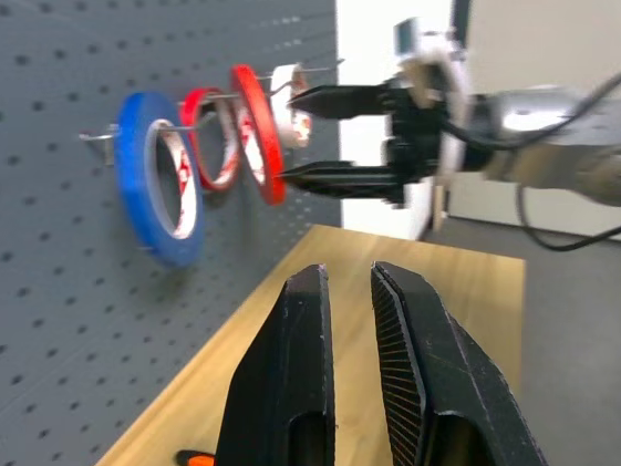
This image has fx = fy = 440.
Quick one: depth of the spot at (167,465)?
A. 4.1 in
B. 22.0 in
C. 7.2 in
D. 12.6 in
D. 12.6 in

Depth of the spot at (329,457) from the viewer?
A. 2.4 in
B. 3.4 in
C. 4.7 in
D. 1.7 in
A. 2.4 in

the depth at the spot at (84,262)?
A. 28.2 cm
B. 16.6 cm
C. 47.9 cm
A. 28.2 cm

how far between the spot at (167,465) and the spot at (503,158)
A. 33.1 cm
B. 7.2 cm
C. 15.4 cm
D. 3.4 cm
A. 33.1 cm

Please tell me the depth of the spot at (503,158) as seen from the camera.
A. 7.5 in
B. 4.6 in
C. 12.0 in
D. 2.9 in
C. 12.0 in

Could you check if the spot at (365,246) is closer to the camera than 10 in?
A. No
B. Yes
A. No

